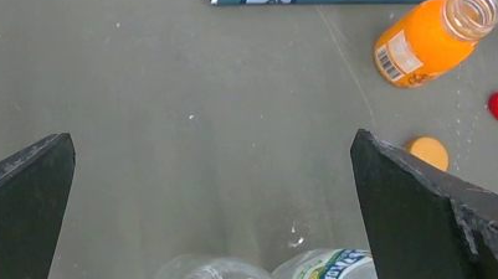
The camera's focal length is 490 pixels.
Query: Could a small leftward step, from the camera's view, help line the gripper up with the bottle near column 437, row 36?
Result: No
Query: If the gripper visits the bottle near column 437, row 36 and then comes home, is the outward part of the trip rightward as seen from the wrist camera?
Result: Yes
